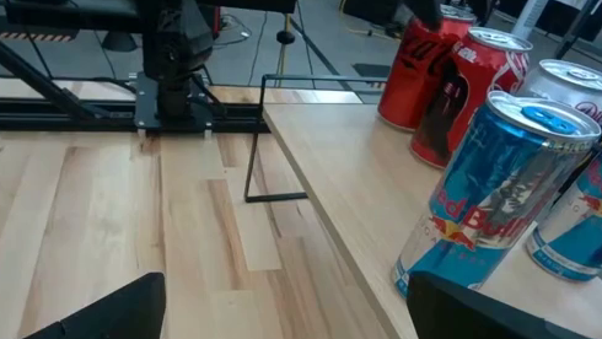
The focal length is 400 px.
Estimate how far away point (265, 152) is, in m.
0.658
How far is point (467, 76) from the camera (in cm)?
34.4
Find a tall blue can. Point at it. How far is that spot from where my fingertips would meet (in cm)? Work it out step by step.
Where the fingertips would meet: pixel (292, 285), depth ≈ 10.9 cm
Tall blue can: pixel (484, 195), depth ≈ 20.5 cm
Forward = object depth - fingertip depth = 20.5 - 10.9 = 9.6 cm
Right of the fingertips ≈ 10.9 cm
Down from the fingertips ≈ -2.9 cm
Total distance = sqrt(forward^2 + right^2 + down^2) = sqrt(9.6^2 + 10.9^2 + (-2.9)^2) = 14.8 cm
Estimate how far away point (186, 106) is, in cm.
64.6
